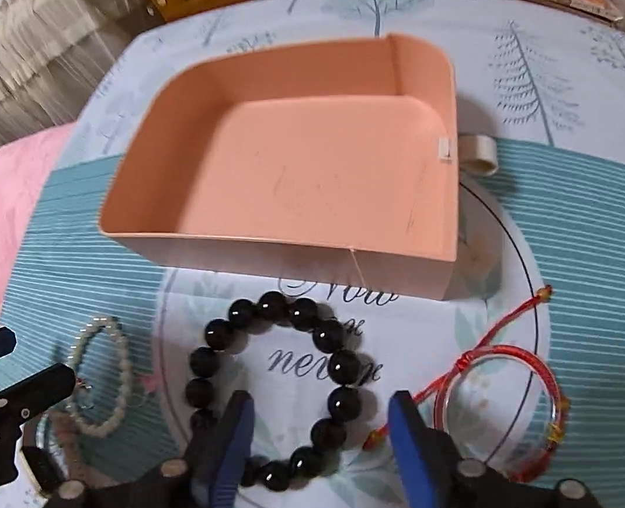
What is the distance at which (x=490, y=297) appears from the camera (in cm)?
15.0

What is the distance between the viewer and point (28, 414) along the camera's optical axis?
11.3 centimetres

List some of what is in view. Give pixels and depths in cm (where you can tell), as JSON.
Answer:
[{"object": "empty peach tray", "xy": [319, 178], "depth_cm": 19.6}, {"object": "red string bracelet", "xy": [523, 405]}, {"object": "black bead bracelet", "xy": [260, 306]}]

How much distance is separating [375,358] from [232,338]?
70 mm

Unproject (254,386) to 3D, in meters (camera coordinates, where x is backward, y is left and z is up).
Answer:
(-0.161, 0.028, -0.063)

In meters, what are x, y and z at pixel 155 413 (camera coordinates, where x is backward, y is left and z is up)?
(-0.169, 0.088, -0.085)

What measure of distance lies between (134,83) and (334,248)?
1.054ft

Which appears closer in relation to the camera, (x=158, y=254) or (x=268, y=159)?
(x=158, y=254)

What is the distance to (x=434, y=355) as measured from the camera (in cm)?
14.6

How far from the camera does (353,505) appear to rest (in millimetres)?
128

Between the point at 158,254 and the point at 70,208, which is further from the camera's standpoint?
the point at 70,208

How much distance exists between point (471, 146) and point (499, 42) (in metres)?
0.151

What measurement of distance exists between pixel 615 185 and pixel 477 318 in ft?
0.417

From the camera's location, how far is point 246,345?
0.558ft

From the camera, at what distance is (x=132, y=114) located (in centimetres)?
28.3

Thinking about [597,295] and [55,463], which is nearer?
[597,295]

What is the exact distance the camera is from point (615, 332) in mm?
125

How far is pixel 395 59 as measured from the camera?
180 millimetres
